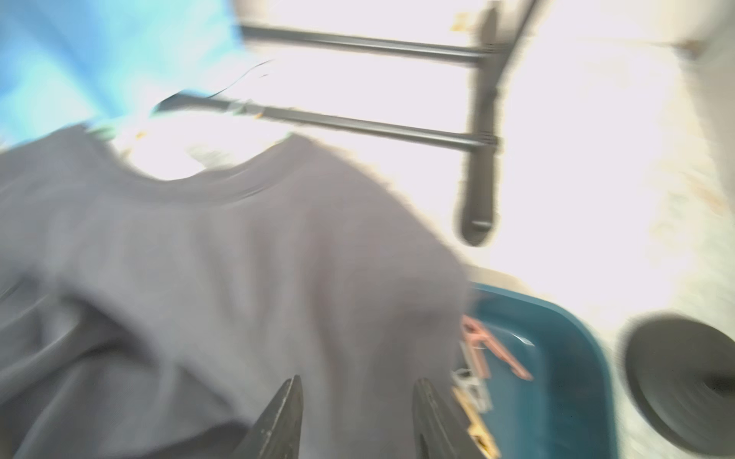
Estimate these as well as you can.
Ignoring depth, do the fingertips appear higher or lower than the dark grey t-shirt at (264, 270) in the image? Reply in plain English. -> In the image, the fingertips appear lower than the dark grey t-shirt at (264, 270).
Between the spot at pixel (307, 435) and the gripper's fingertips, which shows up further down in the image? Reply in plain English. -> In the image, the spot at pixel (307, 435) appears further down.
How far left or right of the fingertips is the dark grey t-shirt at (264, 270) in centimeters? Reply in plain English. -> I need to move sideways to line up with the dark grey t-shirt at (264, 270), and the move is 6.2 centimeters to the left.
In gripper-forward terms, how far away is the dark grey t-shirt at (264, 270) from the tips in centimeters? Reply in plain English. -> The axial distance from the jaws to the dark grey t-shirt at (264, 270) is 8.2 centimeters.
